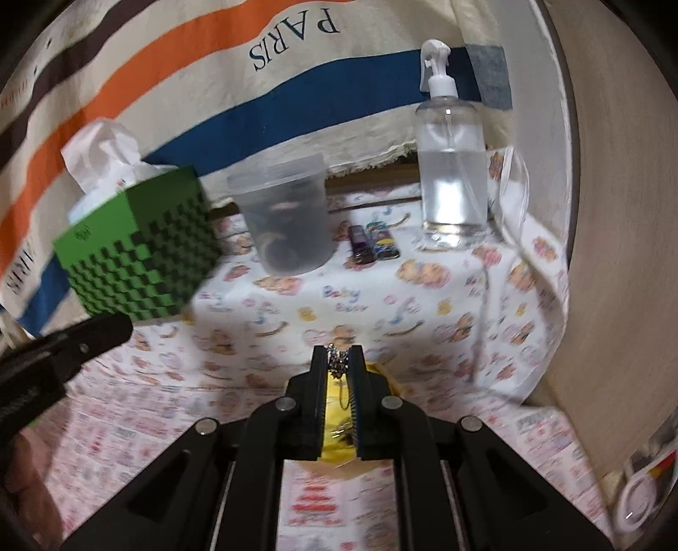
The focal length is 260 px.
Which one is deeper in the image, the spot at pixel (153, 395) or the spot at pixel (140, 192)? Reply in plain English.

Depth comparison of the spot at pixel (140, 192) and the spot at pixel (153, 395): the farther is the spot at pixel (153, 395).

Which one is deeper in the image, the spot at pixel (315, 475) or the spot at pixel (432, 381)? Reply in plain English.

Depth comparison of the spot at pixel (432, 381) and the spot at pixel (315, 475): the farther is the spot at pixel (432, 381).

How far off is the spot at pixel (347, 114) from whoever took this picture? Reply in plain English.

The z-distance from the camera to the spot at pixel (347, 114) is 21.1cm.

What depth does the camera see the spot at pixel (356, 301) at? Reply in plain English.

The image puts the spot at pixel (356, 301) at a depth of 22.7cm.

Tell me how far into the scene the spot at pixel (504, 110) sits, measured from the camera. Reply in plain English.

The z-distance from the camera to the spot at pixel (504, 110) is 15.9cm.

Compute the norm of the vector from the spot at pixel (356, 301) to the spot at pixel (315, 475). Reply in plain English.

The distance of the spot at pixel (356, 301) from the spot at pixel (315, 475) is about 17.1cm.

